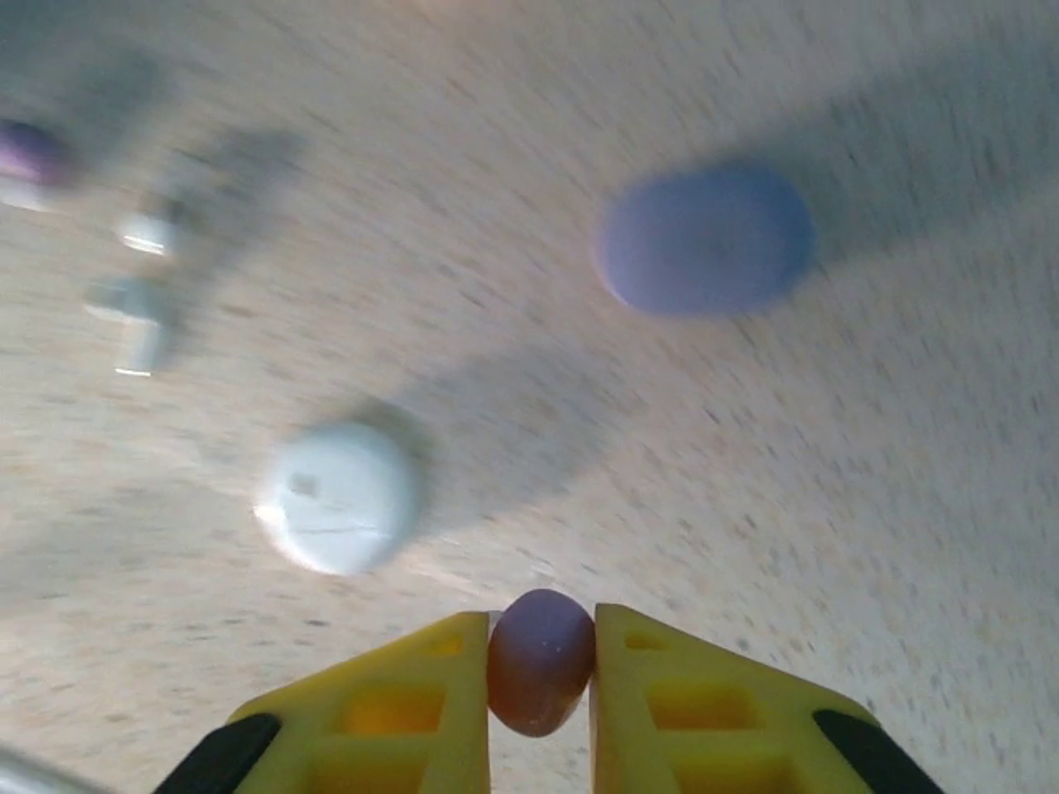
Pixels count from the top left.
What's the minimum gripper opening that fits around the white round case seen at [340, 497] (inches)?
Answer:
2.0 in
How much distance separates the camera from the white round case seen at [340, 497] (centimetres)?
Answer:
19.8 cm
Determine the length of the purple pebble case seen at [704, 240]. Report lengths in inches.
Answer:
2.3 in
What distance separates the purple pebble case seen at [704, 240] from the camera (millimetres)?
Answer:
177 mm
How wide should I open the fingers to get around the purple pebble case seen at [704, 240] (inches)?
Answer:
1.5 in
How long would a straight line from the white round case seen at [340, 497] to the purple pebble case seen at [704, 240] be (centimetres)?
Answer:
13.0 cm
